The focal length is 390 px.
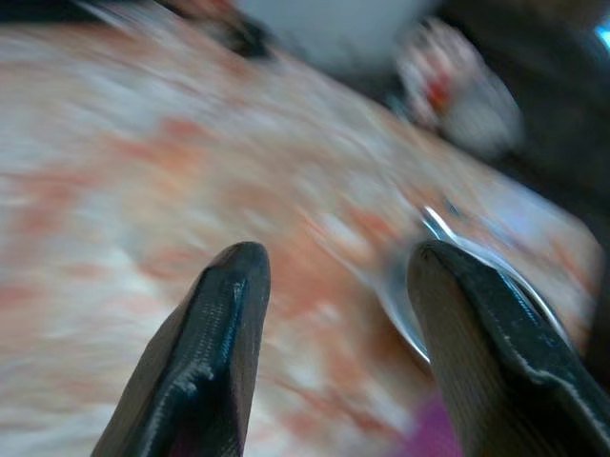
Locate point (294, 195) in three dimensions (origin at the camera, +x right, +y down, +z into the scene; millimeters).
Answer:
(-15, -40, 440)

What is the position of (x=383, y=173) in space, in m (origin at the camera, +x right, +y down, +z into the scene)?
(0.104, -0.077, 0.522)

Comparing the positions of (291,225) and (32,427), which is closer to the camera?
(32,427)

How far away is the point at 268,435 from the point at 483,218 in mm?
387

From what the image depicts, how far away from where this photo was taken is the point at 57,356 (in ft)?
0.847

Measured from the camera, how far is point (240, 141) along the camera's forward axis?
50.4 centimetres

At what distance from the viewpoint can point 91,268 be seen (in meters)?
0.315

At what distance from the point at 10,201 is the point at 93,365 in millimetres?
199

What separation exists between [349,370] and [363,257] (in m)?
0.127

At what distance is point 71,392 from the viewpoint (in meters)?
0.244

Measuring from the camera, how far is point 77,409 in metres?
0.238

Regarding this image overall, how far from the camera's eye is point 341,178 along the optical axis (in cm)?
49.0

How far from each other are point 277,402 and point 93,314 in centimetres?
15.2

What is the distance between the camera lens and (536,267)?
0.448 metres

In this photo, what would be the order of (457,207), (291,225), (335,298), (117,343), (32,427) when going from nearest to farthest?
(32,427) < (117,343) < (335,298) < (291,225) < (457,207)

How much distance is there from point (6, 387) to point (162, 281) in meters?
0.119

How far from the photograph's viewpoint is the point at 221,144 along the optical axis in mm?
490

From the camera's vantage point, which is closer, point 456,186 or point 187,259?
point 187,259

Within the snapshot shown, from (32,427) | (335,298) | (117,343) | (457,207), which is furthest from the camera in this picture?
(457,207)

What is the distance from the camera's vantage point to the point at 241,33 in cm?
81.8

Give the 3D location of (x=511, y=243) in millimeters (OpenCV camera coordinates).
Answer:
(253, 16, 472)

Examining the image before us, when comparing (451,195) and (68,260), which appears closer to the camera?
(68,260)

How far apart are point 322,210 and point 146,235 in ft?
0.605
